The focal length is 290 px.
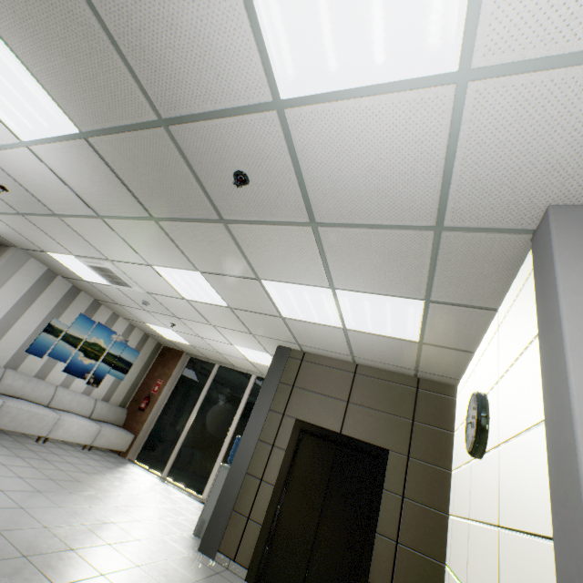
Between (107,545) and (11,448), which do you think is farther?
(11,448)

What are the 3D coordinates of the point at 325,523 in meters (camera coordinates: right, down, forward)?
(0.48, 3.26, 4.10)

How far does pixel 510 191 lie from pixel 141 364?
33.8ft

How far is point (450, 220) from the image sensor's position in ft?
6.84

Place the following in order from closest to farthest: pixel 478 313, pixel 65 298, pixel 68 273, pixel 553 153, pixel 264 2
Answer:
pixel 264 2
pixel 553 153
pixel 478 313
pixel 68 273
pixel 65 298

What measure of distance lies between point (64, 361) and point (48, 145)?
6.35 m

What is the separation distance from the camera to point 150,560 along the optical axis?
343cm

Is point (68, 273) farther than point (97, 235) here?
Yes

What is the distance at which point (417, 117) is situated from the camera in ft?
5.28

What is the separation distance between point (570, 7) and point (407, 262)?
5.55ft

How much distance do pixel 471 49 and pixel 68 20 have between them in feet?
7.65

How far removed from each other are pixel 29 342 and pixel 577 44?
9241mm

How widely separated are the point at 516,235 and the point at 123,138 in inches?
125

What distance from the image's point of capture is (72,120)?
2549 millimetres

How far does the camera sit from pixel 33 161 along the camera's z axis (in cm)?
327

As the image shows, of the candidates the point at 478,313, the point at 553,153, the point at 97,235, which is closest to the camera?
the point at 553,153

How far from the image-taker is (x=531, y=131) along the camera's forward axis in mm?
1487

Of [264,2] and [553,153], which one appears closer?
[264,2]

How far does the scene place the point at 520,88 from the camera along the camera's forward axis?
4.48 feet

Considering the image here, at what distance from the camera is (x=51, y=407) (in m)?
6.96

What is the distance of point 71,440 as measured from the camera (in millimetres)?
6902

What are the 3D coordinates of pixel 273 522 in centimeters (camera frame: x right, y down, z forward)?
(-25, 330, 417)

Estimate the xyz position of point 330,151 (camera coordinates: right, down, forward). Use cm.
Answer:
(26, -94, 195)
